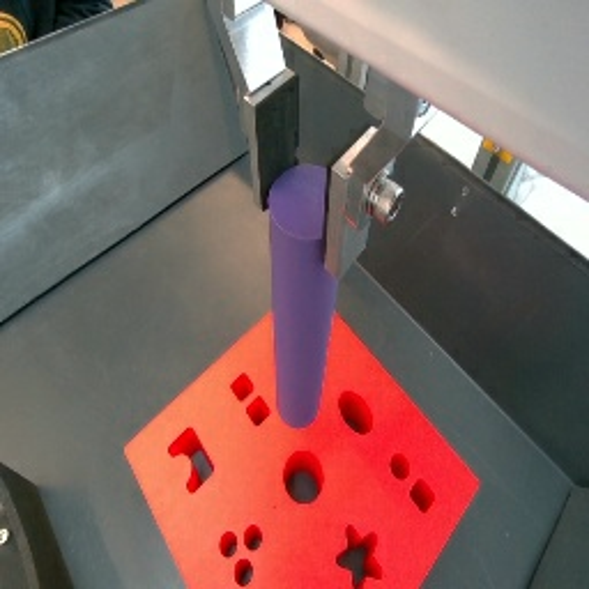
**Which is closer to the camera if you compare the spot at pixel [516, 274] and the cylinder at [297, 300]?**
The cylinder at [297, 300]

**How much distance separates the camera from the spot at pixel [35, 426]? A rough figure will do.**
38 cm

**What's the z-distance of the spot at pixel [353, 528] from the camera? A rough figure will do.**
30 cm

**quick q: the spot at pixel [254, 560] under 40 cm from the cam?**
Yes

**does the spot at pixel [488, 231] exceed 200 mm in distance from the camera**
Yes

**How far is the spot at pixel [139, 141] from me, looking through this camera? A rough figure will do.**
51 cm

